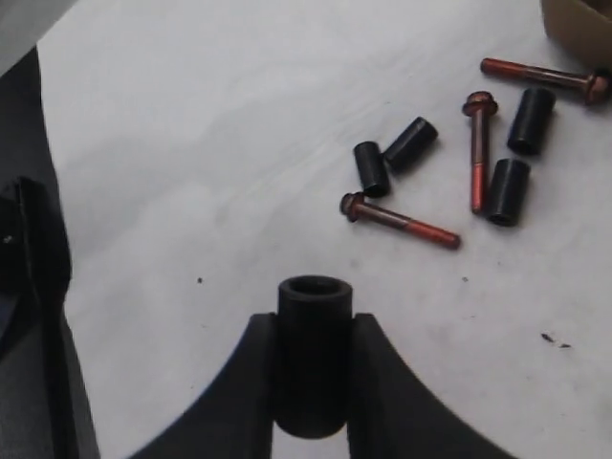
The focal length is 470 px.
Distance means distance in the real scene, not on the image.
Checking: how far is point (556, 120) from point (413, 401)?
Roughly 9.4in.

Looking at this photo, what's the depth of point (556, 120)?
Roughly 10.4in.

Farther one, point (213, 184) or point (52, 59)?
Point (52, 59).

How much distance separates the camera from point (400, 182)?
Roughly 11.5in.

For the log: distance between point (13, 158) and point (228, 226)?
Roughly 11.8in.

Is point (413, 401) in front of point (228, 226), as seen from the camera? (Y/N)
Y.

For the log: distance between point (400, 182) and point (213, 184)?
Roughly 5.7in.

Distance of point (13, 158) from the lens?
Roughly 19.4in.

